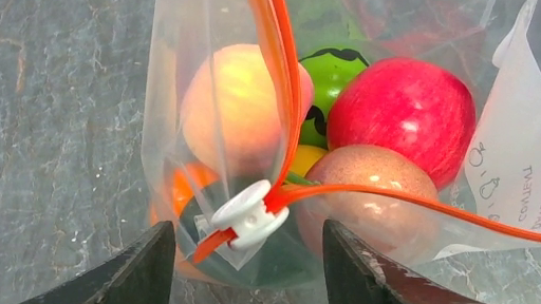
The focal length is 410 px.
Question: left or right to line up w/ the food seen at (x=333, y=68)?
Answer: Right.

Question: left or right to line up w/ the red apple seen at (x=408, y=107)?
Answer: Right.

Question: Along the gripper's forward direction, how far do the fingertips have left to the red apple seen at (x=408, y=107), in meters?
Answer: Roughly 0.076 m.

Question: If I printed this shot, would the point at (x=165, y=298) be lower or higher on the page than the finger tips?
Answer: Lower.

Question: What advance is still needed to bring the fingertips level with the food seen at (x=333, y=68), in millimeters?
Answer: Roughly 146 mm.

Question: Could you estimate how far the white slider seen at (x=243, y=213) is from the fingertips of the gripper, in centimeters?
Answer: Roughly 1.8 cm.

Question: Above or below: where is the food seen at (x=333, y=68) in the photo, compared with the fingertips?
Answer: Above.

